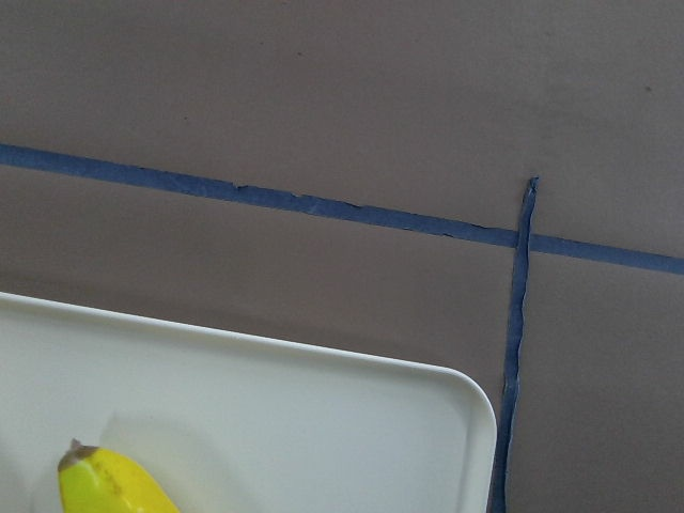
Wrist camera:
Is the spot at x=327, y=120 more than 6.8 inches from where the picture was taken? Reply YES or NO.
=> YES
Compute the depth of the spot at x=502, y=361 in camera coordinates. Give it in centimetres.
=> 28.3 centimetres
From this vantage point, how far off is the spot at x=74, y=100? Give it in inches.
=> 9.7 inches
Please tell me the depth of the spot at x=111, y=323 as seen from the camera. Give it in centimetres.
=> 23.8 centimetres
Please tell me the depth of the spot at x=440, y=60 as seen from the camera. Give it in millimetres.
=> 288 millimetres
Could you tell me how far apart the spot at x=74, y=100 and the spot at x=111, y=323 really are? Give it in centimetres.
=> 11.2 centimetres
